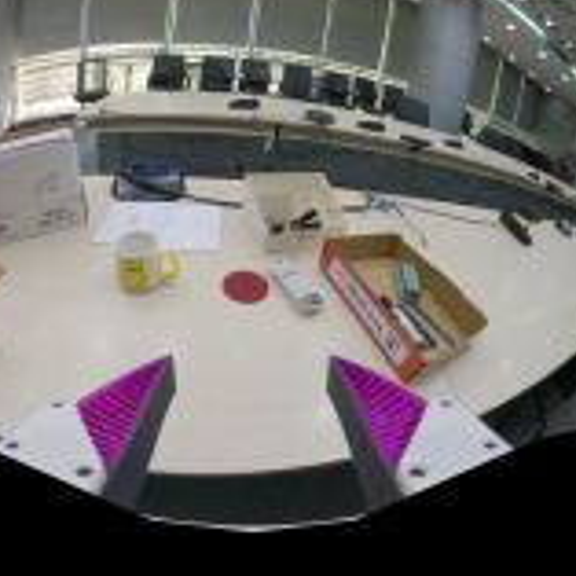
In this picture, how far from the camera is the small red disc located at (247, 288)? Looks like 62.1 centimeters.
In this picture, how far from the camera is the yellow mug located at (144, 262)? Looks like 51.0 centimeters.
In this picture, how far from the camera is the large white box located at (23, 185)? Looks like 48.8 centimeters.
